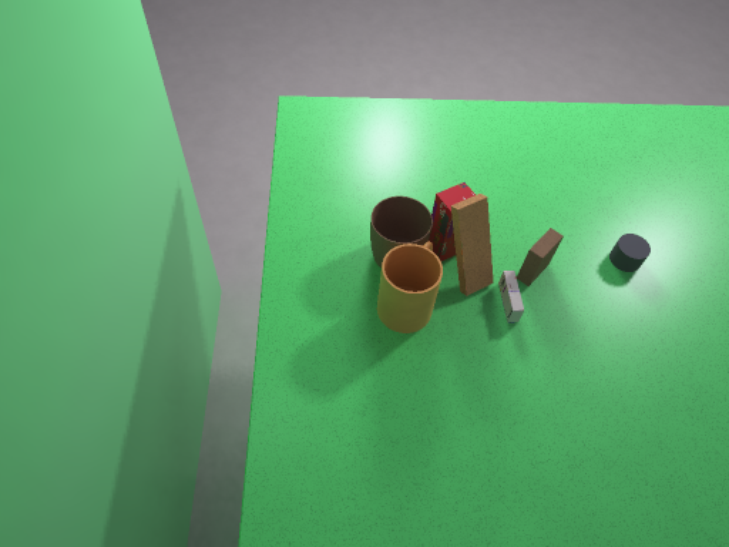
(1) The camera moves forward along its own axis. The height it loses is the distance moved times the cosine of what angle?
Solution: 35°
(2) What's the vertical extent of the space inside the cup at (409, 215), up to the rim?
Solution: 8.3 cm
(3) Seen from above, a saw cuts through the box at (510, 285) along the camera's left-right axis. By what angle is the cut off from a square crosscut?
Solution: 7°
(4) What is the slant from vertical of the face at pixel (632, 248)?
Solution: 89°
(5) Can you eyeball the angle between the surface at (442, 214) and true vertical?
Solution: 1°
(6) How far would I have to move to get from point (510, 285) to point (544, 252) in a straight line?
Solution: 6.6 cm
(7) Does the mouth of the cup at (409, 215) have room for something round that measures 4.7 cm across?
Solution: Yes
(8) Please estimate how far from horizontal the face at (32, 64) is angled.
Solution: 90°
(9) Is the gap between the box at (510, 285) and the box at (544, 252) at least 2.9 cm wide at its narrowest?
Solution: No
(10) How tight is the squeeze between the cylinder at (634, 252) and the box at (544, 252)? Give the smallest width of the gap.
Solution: 10.1 cm
